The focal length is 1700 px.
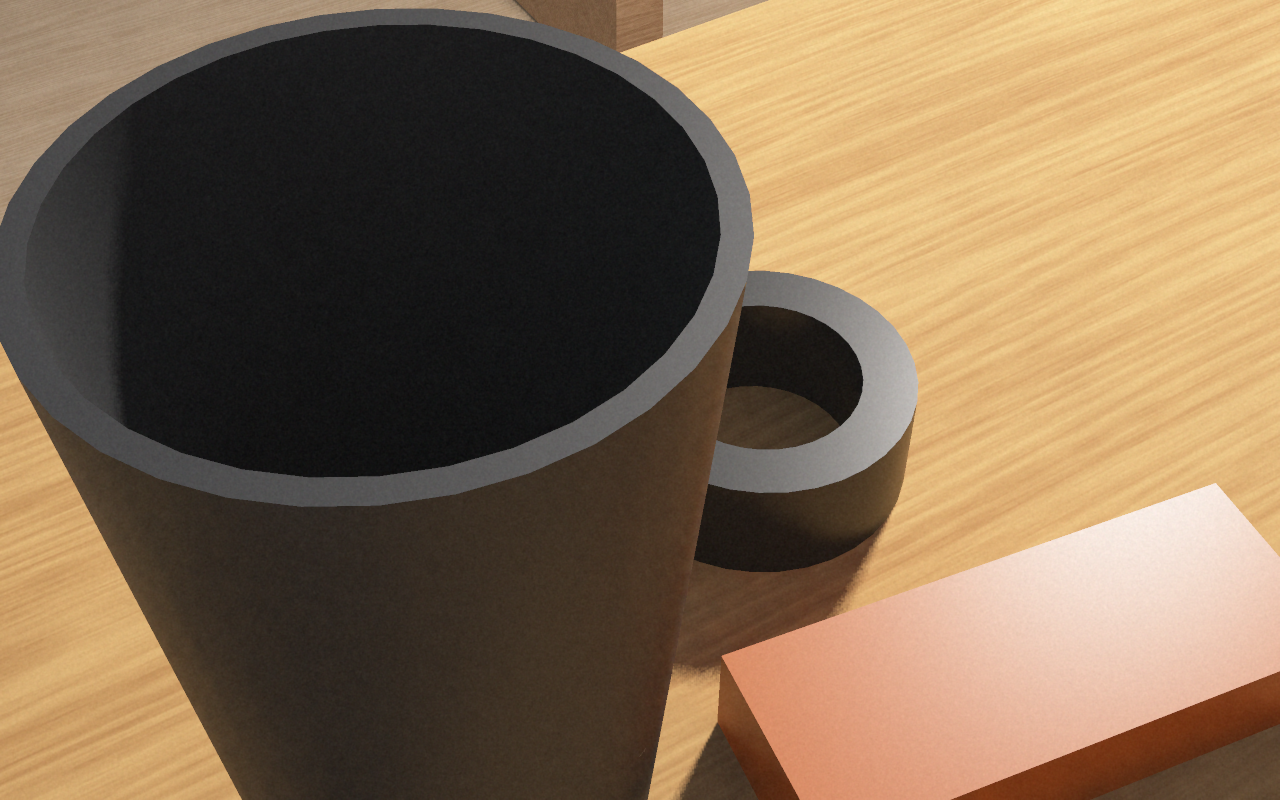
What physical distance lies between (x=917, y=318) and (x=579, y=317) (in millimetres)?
125

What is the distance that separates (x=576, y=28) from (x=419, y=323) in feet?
5.15

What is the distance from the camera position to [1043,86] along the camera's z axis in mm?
354

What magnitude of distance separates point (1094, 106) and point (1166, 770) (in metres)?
0.16

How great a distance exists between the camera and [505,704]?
160 mm

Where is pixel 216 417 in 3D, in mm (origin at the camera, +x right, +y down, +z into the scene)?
(-48, 2, 192)

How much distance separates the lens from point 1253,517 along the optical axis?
27.3 cm

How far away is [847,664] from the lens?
0.23 meters

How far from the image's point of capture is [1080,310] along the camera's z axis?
0.31m

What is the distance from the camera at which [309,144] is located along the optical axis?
182 mm

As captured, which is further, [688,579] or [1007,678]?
[1007,678]

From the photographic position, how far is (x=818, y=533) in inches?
10.26

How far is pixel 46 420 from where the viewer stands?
141mm

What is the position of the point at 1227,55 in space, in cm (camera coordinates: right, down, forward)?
(12.5, -7.3, 36.2)

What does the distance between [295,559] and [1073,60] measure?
26.7 centimetres

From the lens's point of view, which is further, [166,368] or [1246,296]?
[1246,296]

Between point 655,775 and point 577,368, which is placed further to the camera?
point 655,775

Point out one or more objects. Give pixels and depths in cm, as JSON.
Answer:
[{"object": "cup", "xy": [382, 335], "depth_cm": 20.1}]
